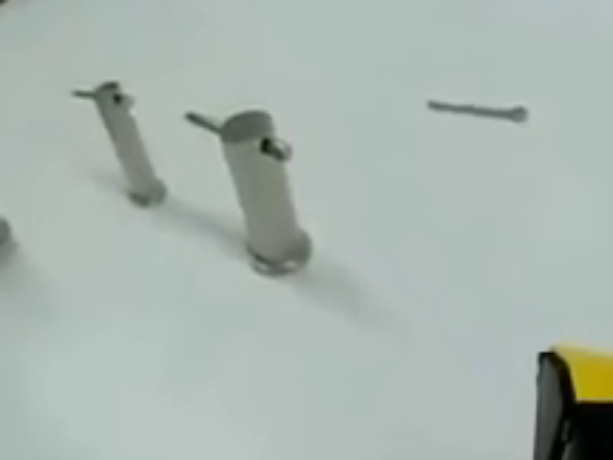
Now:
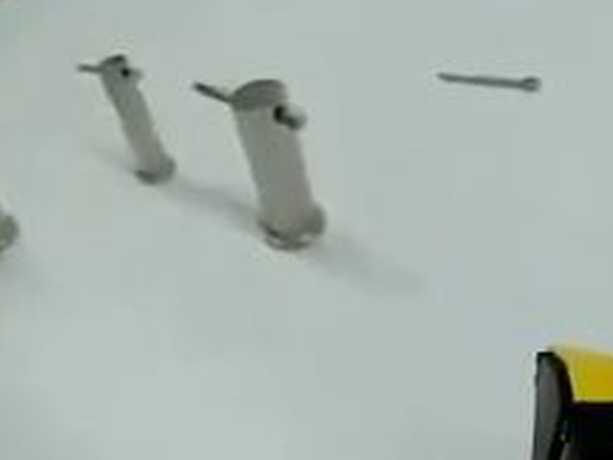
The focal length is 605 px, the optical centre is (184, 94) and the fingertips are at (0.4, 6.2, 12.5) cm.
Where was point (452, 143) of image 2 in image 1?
[438, 171]
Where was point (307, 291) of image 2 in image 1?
[295, 316]
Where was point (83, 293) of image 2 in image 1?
[77, 309]
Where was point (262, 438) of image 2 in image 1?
[249, 456]
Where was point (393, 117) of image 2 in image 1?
[381, 145]
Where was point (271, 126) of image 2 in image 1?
[258, 157]
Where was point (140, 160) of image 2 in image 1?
[132, 183]
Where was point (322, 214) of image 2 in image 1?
[307, 241]
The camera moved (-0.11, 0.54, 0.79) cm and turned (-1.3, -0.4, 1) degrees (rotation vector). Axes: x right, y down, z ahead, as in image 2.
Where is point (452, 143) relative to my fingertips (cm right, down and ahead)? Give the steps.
In image 1: (438, 171)
Lens distortion: too large to triangulate
Estimated depth ≈ 24.2 cm
Right of the camera ≈ 11.5 cm
Down from the camera ≈ 2.1 cm
Offset = (right, down, depth) − fingertips = (11.5, 2.1, 24.2) − (0.4, 6.2, 12.5) = (11.1, -4.1, 11.7) cm
Would the fingertips close on that exact spot? no
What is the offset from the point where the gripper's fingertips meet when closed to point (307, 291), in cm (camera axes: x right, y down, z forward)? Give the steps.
In image 1: (295, 316)
Lens distortion: too large to triangulate
Estimated depth ≈ 20.4 cm
Right of the camera ≈ 4.4 cm
Down from the camera ≈ 7.0 cm
Offset = (right, down, depth) − fingertips = (4.4, 7.0, 20.4) − (0.4, 6.2, 12.5) = (4.0, 0.8, 7.9) cm
Would the fingertips close on that exact spot? no
